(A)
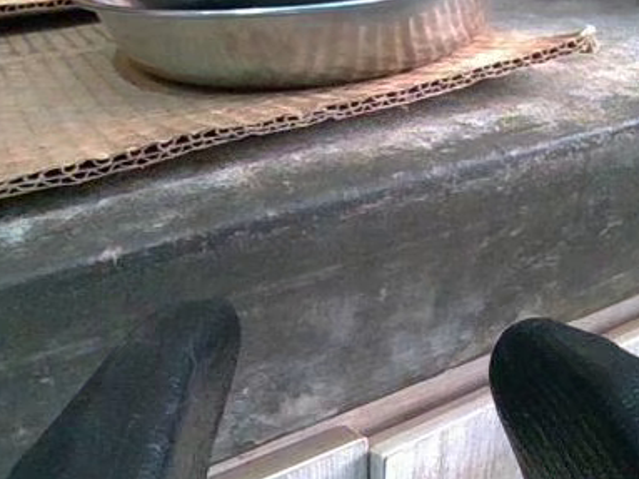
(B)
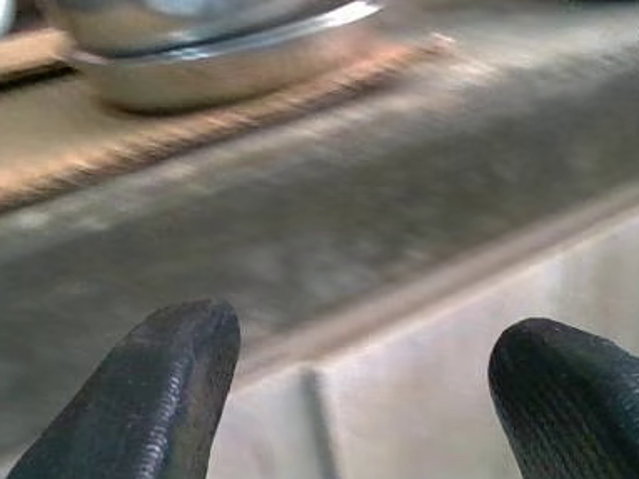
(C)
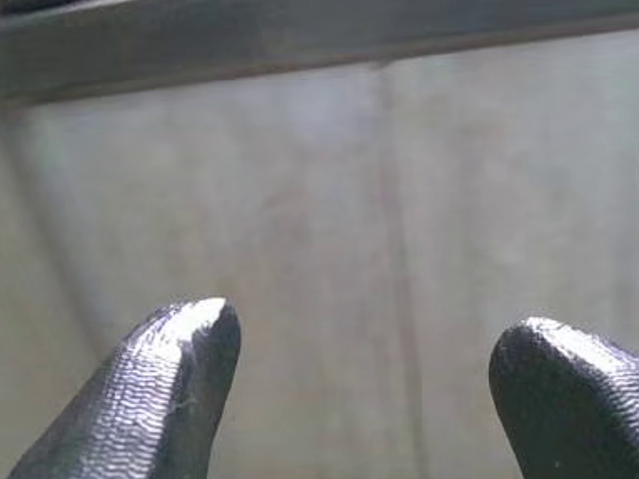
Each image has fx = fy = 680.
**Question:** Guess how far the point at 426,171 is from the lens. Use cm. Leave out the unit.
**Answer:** 72.9

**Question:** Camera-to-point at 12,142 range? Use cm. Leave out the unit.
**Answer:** 78.4

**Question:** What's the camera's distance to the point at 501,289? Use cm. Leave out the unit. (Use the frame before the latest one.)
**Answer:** 36.3

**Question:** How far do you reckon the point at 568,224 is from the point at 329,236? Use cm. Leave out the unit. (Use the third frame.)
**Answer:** 26.5

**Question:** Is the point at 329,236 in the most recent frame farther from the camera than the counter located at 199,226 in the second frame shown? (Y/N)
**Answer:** Y

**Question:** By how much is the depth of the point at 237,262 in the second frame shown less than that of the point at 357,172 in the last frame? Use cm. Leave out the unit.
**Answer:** 46.6

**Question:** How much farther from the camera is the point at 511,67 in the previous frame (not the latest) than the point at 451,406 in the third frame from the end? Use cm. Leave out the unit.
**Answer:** 9.6

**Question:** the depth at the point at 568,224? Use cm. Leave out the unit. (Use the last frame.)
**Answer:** 73.9

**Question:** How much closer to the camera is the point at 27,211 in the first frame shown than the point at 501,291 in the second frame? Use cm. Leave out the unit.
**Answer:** 20.1

